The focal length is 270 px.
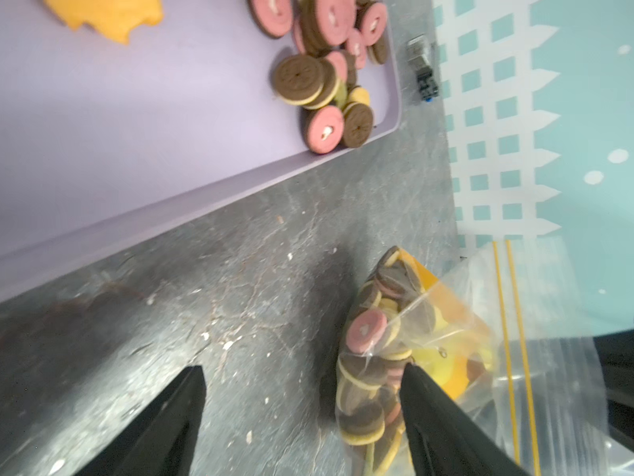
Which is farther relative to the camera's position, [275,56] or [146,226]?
[275,56]

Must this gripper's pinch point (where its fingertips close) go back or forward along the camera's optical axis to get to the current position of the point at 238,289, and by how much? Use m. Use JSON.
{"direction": "forward", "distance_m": 0.050}

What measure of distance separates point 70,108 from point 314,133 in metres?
0.127

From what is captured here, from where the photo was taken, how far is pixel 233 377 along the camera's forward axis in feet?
0.471

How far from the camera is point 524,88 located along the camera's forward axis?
0.470 metres

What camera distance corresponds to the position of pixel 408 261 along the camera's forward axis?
219 millimetres

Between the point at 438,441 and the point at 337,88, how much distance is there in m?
0.172

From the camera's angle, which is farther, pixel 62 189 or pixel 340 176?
pixel 340 176

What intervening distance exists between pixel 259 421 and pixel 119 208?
0.134m

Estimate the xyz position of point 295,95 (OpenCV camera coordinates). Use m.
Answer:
(-0.014, -0.081, 0.159)

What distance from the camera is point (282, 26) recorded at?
15.7cm

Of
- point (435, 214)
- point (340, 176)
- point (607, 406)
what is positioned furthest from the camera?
point (435, 214)

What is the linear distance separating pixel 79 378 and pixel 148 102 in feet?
0.341

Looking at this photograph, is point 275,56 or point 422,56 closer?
point 275,56

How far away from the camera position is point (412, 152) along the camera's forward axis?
1.215ft

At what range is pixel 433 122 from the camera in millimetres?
451

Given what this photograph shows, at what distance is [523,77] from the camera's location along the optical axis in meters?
0.466

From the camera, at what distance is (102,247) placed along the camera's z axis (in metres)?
0.093

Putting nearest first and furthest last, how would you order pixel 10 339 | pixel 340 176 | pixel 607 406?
pixel 10 339
pixel 607 406
pixel 340 176

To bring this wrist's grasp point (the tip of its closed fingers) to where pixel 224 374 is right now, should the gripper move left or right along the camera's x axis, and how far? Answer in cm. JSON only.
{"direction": "left", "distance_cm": 4.3}

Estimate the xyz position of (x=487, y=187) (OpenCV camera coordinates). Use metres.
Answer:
(0.339, -0.095, 0.555)

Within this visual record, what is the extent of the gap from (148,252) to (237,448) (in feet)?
0.369

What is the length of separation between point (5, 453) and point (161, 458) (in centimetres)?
5.4

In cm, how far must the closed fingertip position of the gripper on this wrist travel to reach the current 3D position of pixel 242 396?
7.2

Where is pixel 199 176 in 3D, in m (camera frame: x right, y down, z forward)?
(-0.058, -0.028, 0.126)

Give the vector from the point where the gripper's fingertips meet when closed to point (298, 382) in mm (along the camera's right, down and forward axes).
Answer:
(-7, 45, 88)

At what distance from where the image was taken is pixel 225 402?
14.0cm
